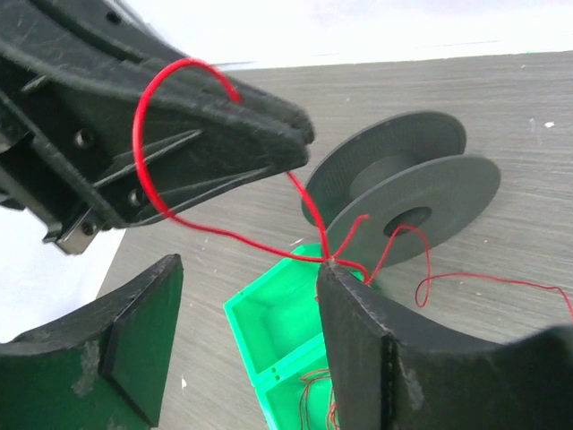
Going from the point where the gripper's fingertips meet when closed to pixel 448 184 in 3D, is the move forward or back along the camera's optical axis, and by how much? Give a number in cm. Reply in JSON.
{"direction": "forward", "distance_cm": 23.4}

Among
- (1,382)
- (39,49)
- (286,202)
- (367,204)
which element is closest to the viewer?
(1,382)

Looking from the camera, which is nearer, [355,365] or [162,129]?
[355,365]

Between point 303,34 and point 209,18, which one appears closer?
point 303,34

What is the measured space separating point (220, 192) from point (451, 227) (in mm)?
394

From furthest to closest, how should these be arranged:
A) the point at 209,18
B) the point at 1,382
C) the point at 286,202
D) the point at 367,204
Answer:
the point at 209,18 > the point at 286,202 > the point at 367,204 > the point at 1,382

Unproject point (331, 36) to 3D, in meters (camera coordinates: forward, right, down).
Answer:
(0.690, 0.078, -0.314)

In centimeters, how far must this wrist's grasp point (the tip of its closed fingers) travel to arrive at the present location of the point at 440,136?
34.2

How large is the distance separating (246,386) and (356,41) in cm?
59.1

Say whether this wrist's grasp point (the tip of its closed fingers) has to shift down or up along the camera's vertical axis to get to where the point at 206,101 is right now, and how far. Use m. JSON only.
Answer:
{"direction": "up", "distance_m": 0.056}

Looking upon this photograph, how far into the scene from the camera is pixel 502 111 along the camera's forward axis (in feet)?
1.732

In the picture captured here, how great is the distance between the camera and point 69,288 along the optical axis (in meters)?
0.838

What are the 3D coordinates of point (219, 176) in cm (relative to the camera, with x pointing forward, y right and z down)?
(14.3, -2.5, -1.4)

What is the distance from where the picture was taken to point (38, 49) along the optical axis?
110 mm

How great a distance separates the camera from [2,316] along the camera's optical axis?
73.3 cm

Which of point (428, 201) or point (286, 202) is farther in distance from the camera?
point (286, 202)

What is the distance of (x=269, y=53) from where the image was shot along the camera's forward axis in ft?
2.628

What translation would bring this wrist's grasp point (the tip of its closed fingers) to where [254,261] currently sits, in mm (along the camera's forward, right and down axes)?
(484, -38, 56)

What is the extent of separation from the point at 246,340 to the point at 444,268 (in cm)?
26.6

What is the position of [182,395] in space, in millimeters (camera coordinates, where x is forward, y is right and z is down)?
(605, -168, 290)

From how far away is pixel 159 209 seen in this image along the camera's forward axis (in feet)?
0.460

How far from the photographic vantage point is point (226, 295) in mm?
634

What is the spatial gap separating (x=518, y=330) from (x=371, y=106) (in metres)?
0.378

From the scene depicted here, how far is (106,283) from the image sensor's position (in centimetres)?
79.9

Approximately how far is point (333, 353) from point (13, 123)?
127mm

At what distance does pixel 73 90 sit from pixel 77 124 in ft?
0.045

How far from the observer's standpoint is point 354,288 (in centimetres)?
11.0
